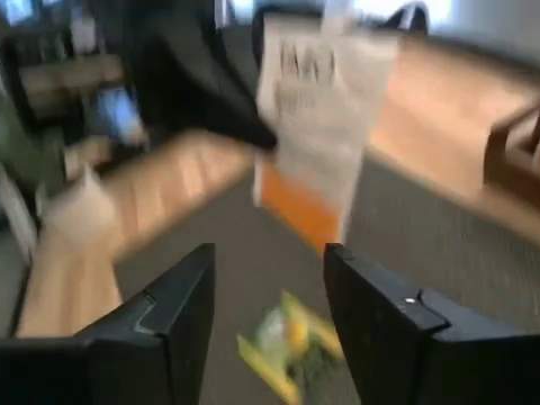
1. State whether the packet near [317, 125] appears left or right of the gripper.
Right.
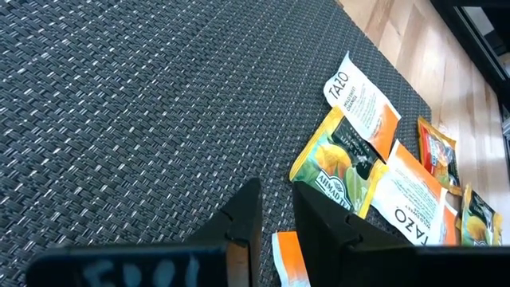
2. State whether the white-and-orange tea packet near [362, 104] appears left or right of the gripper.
Right.
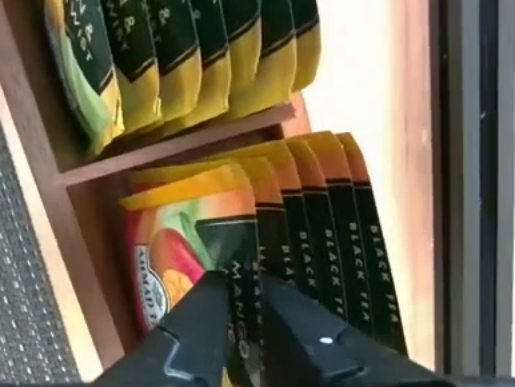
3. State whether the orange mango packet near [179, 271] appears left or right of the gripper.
Left.
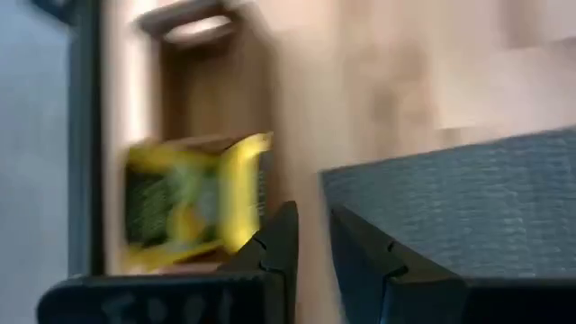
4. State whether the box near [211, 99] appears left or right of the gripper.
Left.
